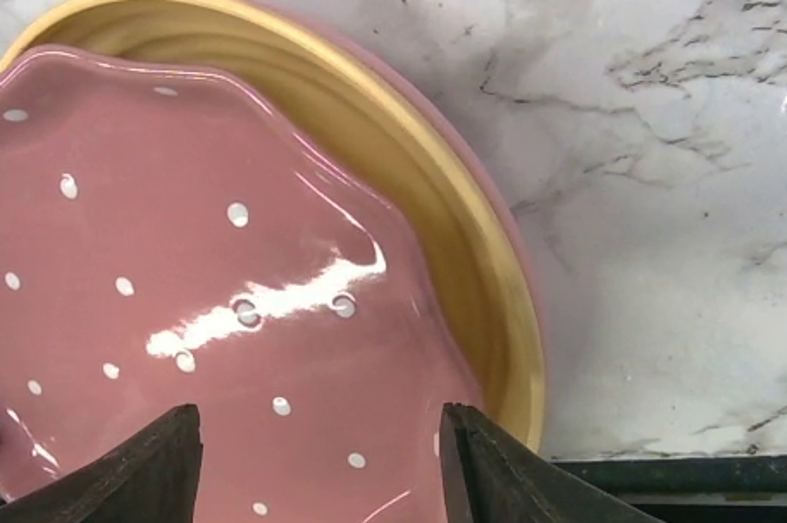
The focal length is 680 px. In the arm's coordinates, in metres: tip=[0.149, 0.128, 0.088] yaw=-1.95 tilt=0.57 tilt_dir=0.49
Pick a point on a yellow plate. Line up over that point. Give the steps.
Yellow plate: pixel (457, 193)
Spot straight below the gripper: (397, 338)
Error right in the image ≈ 0.017 m
Error up in the image ≈ 0.044 m
Image right, in the arm's axes = (cos(yaw), sin(yaw)) = (cos(-1.95), sin(-1.95)) = (-0.370, -0.929)
Image up, in the arm's axes = (-sin(yaw), cos(yaw)) = (0.929, -0.370)
Move = error right × image right + error up × image up = 0.017 × (-0.370, -0.929) + 0.044 × (0.929, -0.370) = (0.035, -0.032) m
Target = tip + move = (0.149, 0.128) + (0.035, -0.032) = (0.184, 0.096) m
Distance to move = √(0.035² + (-0.032)²) = 0.047 m
Already lined up (within 0.02 m)? 0.047 ≥ 0.02, so no
